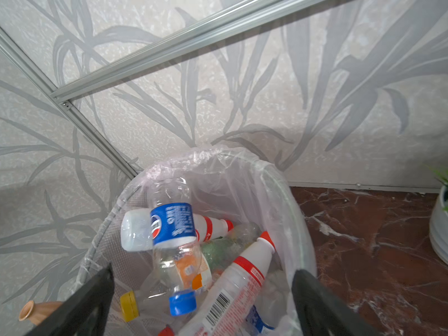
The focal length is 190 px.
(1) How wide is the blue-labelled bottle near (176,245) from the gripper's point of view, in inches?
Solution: The blue-labelled bottle near (176,245): about 2.4 in.
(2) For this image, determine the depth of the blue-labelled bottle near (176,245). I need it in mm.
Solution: Looks like 248 mm.
